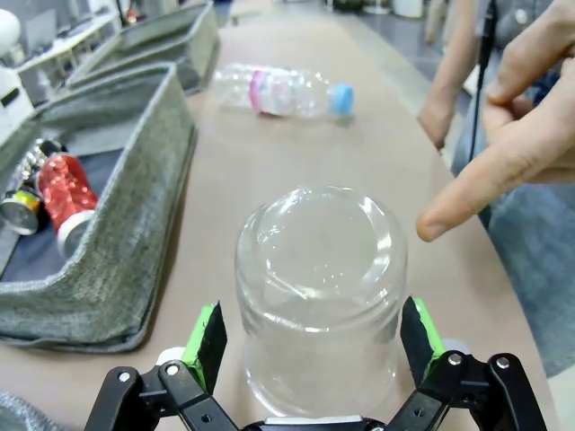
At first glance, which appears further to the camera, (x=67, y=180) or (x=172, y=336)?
(x=67, y=180)

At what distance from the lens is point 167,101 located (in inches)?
10.80

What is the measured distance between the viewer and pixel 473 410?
0.090 meters

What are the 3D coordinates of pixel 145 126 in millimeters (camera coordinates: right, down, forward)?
(-105, -72, 226)

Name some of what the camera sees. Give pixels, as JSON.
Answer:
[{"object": "upside-down clear plastic cup", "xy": [319, 270]}]

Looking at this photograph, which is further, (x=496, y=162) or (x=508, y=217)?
(x=508, y=217)

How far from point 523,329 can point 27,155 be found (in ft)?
1.553

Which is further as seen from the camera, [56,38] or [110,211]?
[56,38]

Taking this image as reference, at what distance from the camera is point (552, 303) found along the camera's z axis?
0.820ft

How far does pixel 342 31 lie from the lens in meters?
0.605

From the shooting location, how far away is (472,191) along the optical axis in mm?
129

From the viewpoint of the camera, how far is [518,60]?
0.116 meters

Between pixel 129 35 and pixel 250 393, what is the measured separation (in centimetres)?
71.9

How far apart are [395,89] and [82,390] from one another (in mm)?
2536

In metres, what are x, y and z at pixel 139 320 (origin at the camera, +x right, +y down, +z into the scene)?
(-0.094, 0.063, 0.192)

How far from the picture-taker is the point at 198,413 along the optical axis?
80 mm

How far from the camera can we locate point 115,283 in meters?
0.170

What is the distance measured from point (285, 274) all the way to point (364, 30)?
13.514ft
